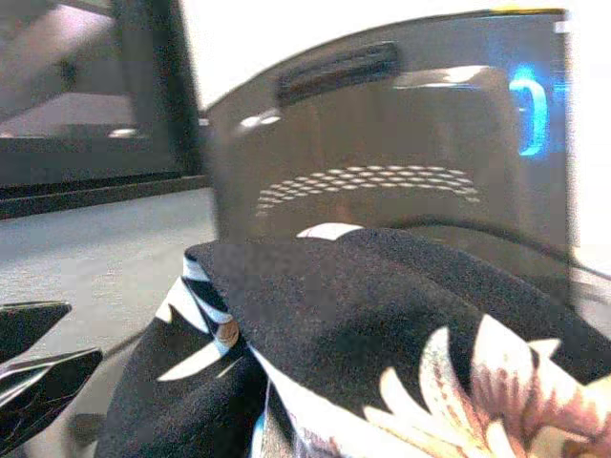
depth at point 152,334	9.9 cm
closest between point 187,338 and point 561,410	point 561,410
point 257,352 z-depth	6.8 cm
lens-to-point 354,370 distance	6.4 cm
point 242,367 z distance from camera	8.3 cm
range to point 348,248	8.2 cm
